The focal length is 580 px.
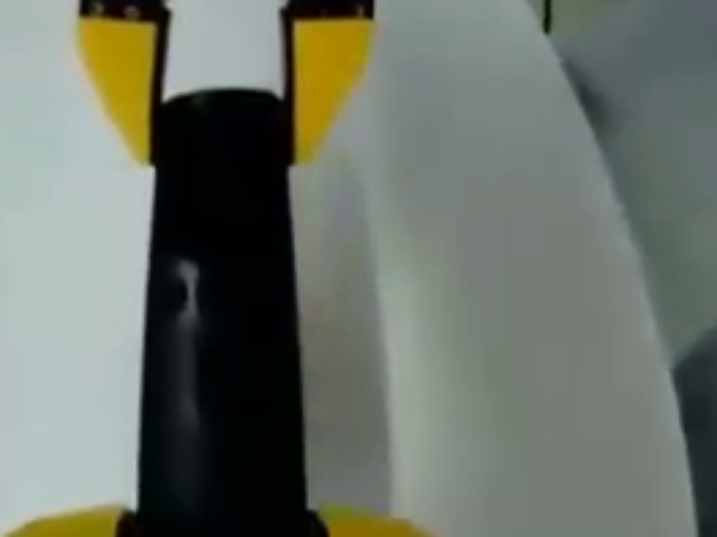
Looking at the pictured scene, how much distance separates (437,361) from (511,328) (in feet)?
0.112

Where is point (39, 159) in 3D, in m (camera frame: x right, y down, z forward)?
(-0.146, -0.050, 0.234)

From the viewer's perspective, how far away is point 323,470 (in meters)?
0.191

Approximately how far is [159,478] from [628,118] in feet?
1.008

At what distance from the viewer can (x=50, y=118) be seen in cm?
24.6

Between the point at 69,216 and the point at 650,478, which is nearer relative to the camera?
the point at 650,478

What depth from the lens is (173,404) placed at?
11.3 centimetres

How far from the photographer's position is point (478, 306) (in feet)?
0.745

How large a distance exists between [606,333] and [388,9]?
0.687 feet

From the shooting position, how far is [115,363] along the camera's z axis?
19.7 centimetres

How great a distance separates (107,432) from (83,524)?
10.7 cm

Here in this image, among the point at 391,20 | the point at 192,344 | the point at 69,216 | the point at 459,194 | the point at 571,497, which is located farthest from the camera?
the point at 391,20

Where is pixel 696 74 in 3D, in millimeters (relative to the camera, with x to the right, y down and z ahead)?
(191, -97, 266)

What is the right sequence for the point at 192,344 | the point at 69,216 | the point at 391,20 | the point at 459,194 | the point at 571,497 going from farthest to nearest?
the point at 391,20
the point at 459,194
the point at 69,216
the point at 571,497
the point at 192,344

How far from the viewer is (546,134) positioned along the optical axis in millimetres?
276

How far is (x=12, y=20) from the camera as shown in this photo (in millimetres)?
278

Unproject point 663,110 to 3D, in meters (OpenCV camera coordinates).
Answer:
(0.178, -0.083, 0.289)

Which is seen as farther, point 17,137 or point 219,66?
point 219,66

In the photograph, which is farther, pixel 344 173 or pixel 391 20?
pixel 391 20

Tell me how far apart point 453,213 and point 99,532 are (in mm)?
194

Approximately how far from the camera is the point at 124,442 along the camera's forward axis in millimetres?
184

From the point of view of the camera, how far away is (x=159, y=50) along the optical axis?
0.129m

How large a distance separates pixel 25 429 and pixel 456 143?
220 mm
